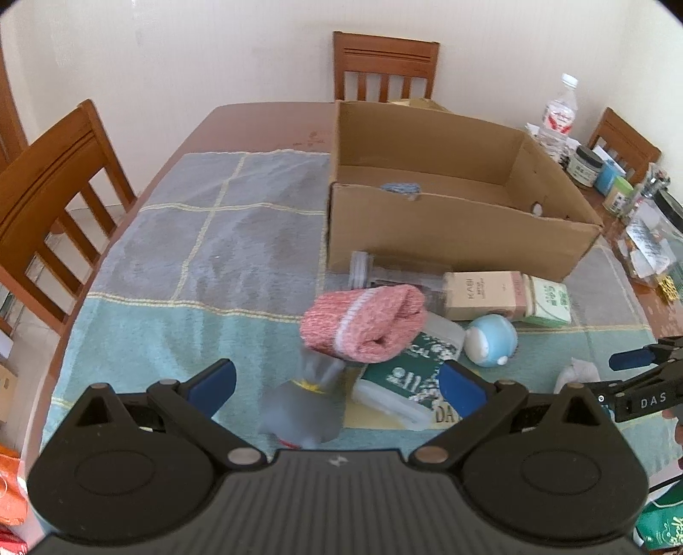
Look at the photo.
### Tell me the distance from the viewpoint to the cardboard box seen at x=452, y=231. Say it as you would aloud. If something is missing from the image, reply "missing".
twenty-six centimetres

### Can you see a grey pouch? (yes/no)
yes

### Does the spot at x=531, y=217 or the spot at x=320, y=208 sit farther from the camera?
the spot at x=320, y=208

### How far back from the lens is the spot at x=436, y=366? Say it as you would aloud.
twenty-two centimetres

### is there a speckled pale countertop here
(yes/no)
no

